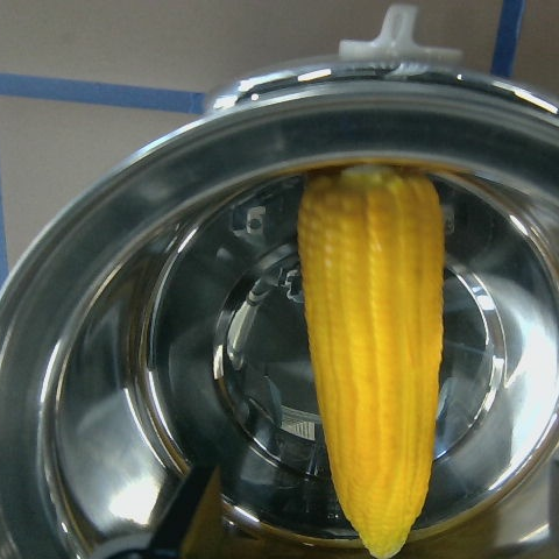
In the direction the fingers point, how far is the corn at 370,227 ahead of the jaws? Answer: about 0.7 in
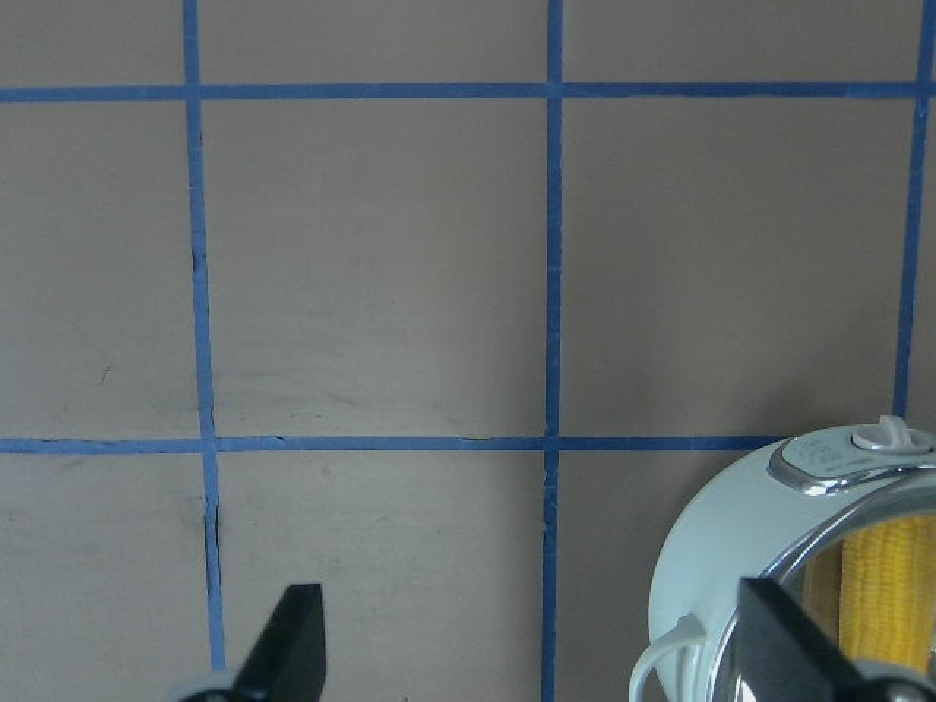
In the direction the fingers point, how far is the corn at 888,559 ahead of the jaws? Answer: about 8.5 in
